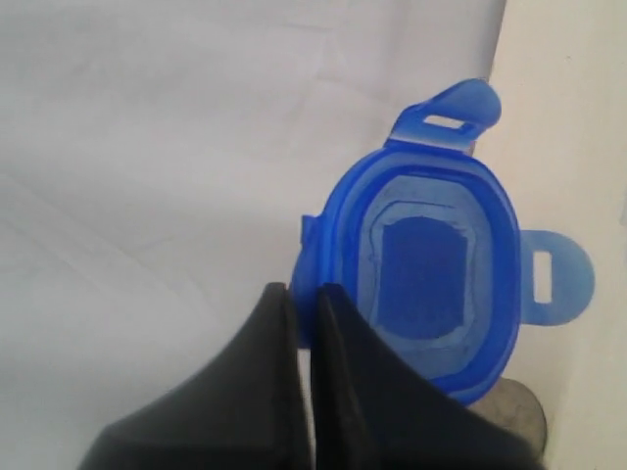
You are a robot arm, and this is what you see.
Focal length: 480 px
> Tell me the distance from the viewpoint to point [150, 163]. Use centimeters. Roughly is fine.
41
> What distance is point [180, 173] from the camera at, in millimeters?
416
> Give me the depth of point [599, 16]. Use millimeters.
387
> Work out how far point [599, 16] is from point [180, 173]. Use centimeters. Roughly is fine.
36
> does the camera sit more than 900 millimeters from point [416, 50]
no
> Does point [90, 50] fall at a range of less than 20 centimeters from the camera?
no
